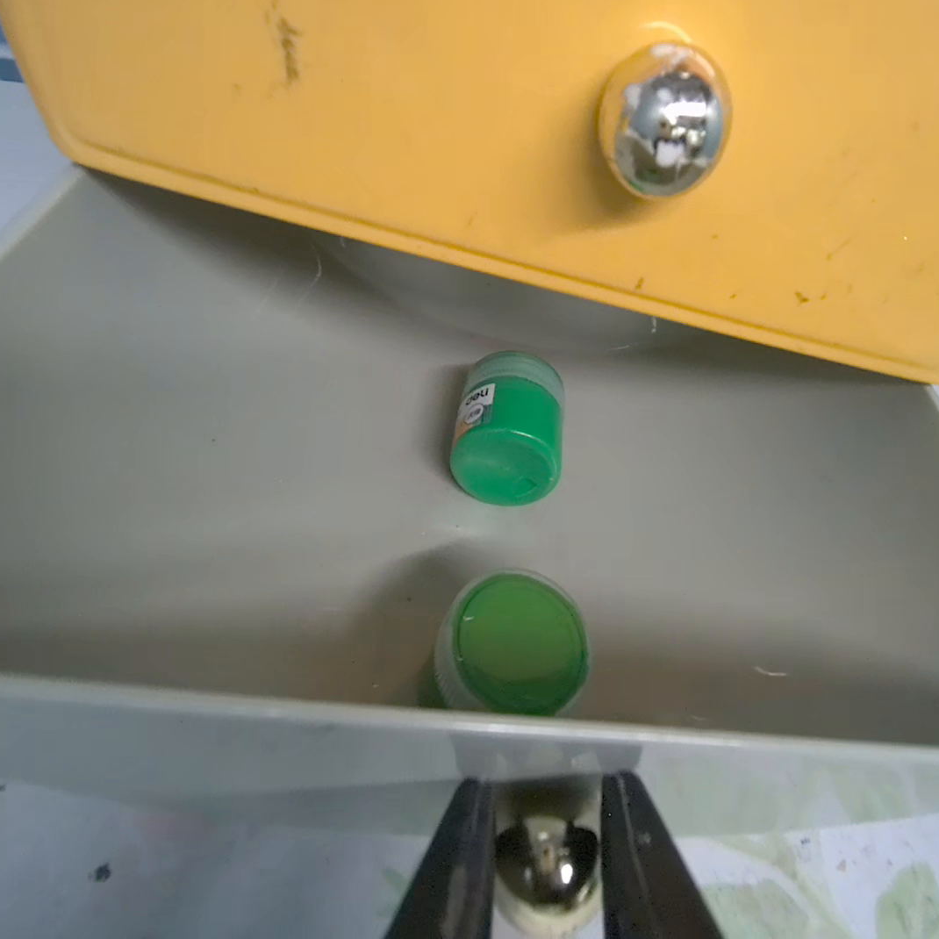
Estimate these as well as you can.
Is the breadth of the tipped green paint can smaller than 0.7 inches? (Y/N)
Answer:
N
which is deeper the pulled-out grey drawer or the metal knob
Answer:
The pulled-out grey drawer
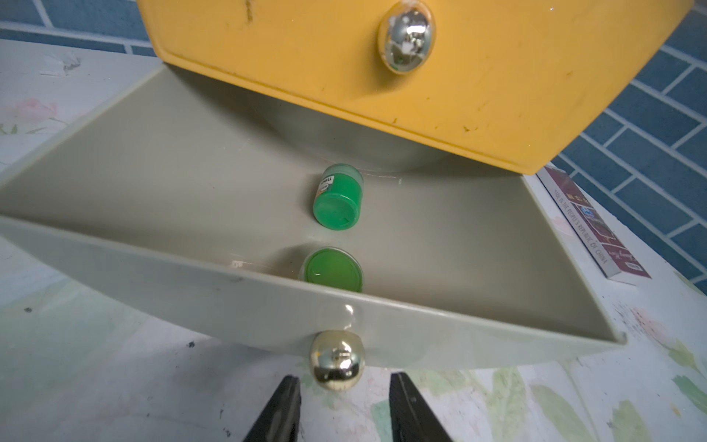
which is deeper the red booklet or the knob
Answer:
The red booklet
